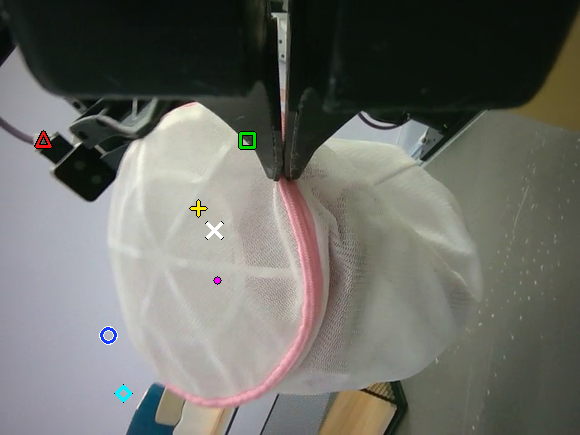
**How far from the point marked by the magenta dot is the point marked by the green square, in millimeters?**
84

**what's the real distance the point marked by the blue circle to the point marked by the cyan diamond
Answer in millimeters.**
111

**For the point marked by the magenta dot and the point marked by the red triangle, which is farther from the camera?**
point marked by the red triangle

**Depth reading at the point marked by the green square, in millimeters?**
98

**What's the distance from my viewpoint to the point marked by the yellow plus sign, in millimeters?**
164

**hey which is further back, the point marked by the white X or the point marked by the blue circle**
point marked by the blue circle

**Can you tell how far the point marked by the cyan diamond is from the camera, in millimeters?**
653

